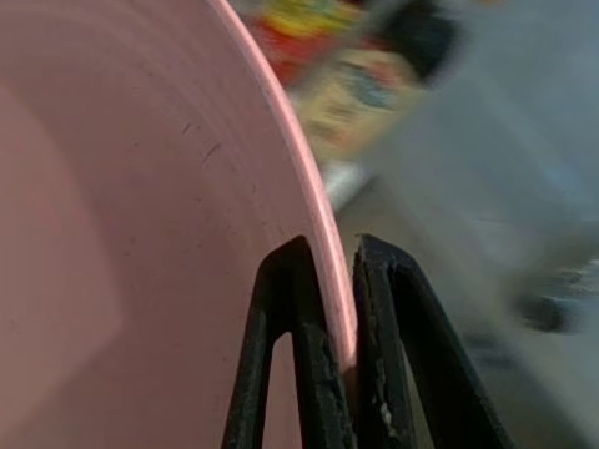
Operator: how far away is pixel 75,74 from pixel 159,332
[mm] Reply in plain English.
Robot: The 3D distance between pixel 159,332 and pixel 75,74 comes to 57 millimeters.
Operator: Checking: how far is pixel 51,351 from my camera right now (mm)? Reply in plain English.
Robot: From the viewpoint of this photo, pixel 51,351 is 183 millimeters away.
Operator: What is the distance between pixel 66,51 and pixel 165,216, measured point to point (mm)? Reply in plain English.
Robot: Taking depth into account, pixel 66,51 and pixel 165,216 are 41 millimeters apart.
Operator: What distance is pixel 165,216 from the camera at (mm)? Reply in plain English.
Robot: In this image, the depth of pixel 165,216 is roughly 163 millimeters.
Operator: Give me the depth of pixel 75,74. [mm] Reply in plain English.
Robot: The picture puts pixel 75,74 at a depth of 172 millimeters.
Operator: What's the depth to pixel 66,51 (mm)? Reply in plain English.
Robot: The distance between the lens and pixel 66,51 is 171 millimeters.
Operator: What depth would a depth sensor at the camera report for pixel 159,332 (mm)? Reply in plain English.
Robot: Pixel 159,332 lies at roughly 168 millimeters from the camera.
